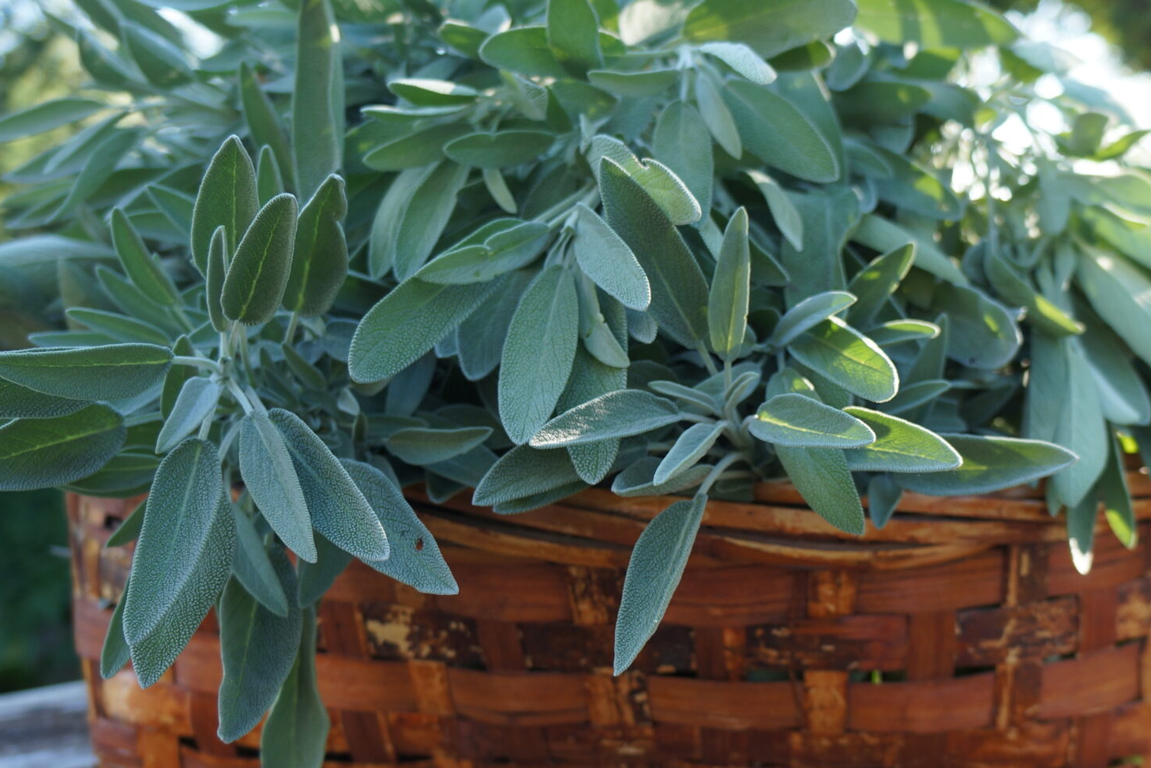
Planning a pinch grasp on the sage leaf seen at (x=178, y=558): how wide is it?
A. 1.7 in
B. 0.5 in
C. 0.9 in
-> C
How long is the sage leaf seen at (x=178, y=558), as best you can tell?
A. 2.4 in
B. 1.6 in
C. 0.7 in
D. 1.0 in
-> A
Let me check the distance from the woven basket seen at (x=740, y=672) to the sage leaf seen at (x=178, y=558).
A. 7.3 in
B. 13.1 in
C. 23.6 in
-> A
